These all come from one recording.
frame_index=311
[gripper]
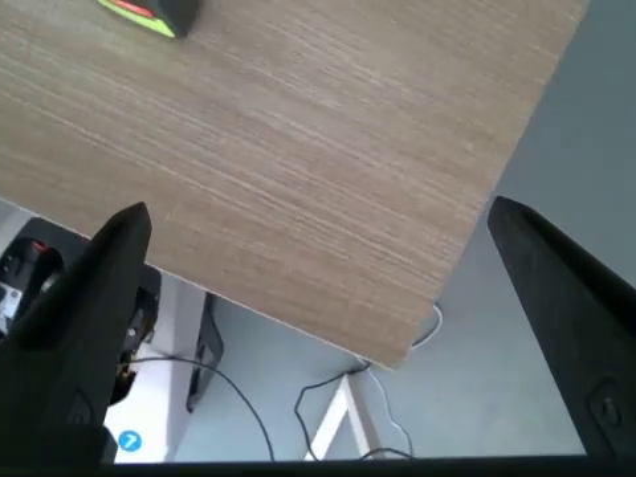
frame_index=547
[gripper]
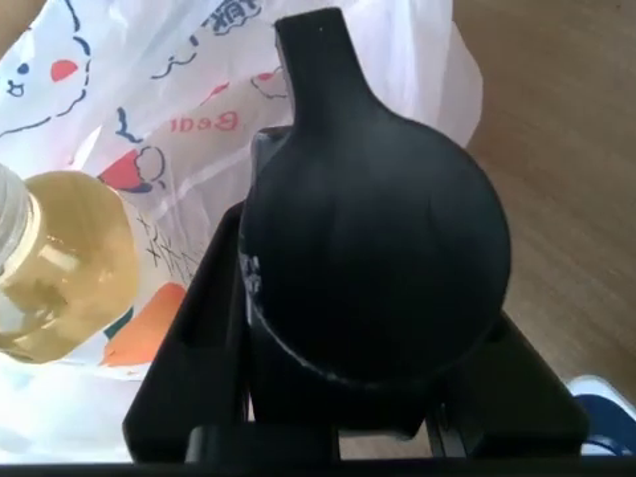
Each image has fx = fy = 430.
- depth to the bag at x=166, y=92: 262 mm
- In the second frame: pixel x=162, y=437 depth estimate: 65 mm
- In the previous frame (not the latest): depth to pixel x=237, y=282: 290 mm
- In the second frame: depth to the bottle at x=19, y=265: 122 mm
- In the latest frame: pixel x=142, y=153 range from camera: 290 mm
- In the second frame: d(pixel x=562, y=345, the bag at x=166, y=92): 262 mm
